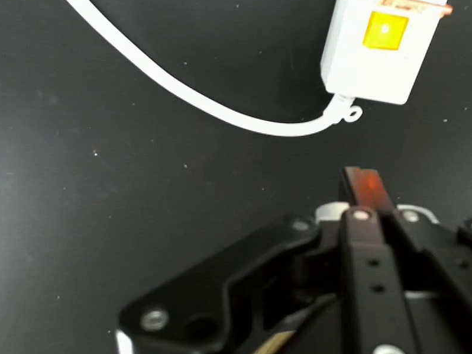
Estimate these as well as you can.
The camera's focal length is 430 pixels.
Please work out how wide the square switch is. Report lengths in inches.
0.8 inches
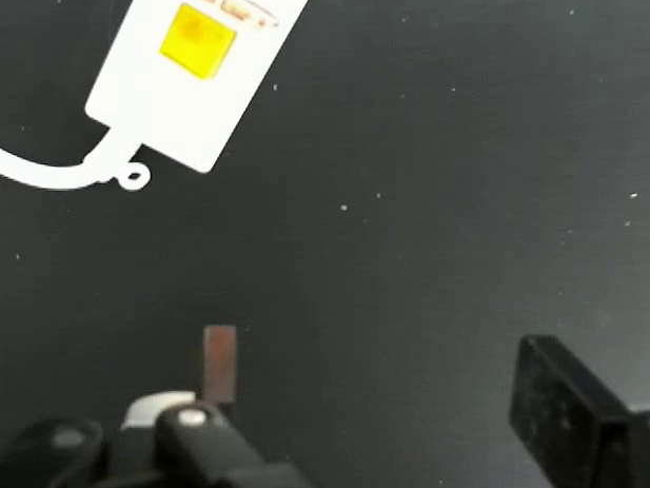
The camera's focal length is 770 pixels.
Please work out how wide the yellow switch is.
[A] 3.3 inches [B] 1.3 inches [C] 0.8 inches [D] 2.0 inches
C
